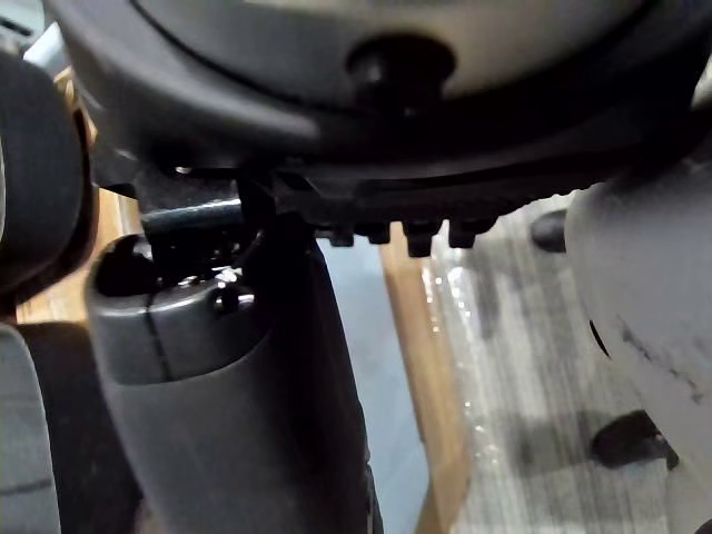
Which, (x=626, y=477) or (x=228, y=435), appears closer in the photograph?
(x=228, y=435)

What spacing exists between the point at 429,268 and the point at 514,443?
13.97 inches

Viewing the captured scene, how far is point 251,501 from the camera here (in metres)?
0.06

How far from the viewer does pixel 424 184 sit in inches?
2.68

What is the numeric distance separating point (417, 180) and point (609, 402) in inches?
26.81

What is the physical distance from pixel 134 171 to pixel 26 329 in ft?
0.49

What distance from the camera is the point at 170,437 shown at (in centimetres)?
6.1

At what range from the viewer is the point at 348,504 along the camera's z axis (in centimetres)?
7.6

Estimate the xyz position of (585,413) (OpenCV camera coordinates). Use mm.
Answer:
(382, 242, 577)

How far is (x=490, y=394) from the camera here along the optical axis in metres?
0.63

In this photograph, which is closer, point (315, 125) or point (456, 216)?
point (315, 125)

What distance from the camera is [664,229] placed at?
83 millimetres

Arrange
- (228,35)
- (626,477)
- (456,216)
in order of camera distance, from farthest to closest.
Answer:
(626,477) → (456,216) → (228,35)

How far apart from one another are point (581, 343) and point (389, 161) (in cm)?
64.9

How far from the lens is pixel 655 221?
0.280 ft

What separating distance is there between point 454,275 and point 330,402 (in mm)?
590

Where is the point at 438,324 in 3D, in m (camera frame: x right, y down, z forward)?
(0.144, 0.099, 0.635)

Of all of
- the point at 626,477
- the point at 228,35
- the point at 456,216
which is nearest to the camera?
the point at 228,35

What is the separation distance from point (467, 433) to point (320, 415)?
66.1 centimetres

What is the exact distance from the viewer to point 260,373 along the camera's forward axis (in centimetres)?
6.0

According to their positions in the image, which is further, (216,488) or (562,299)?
(562,299)

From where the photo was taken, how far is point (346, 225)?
0.08 meters

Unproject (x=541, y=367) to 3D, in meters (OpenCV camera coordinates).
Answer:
(0.317, 0.170, 0.599)
